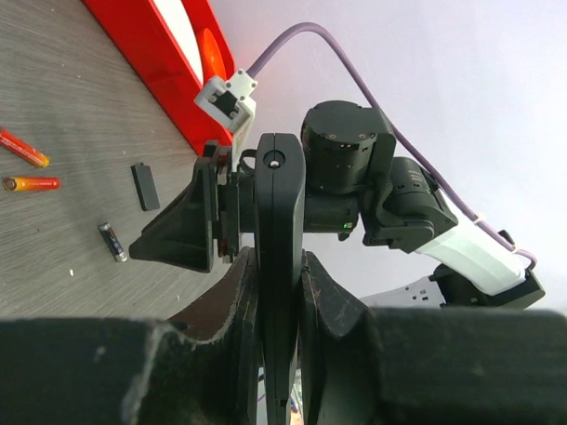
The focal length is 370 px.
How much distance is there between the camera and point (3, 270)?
0.243m

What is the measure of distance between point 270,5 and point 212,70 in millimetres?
224

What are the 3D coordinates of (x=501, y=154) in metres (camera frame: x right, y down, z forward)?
(0.476, -0.126, 0.784)

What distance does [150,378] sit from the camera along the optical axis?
0.031 m

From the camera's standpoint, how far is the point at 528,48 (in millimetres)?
738

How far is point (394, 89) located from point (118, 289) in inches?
26.67

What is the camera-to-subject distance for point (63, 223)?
307 mm

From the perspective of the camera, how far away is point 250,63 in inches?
31.66

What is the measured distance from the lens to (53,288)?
0.281m

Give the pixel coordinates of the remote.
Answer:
(279, 219)

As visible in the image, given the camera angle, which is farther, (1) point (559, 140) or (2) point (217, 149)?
(1) point (559, 140)

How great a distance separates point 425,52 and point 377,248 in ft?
1.441

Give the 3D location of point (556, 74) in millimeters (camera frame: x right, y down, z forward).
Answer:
(566, -285, 741)

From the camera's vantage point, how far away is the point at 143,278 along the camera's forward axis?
15.98 inches

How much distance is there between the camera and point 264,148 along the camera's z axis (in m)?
0.101

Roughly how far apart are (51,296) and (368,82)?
0.713 meters

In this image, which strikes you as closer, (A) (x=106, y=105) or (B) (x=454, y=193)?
(B) (x=454, y=193)

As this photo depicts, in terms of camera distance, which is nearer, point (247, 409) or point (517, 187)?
point (247, 409)
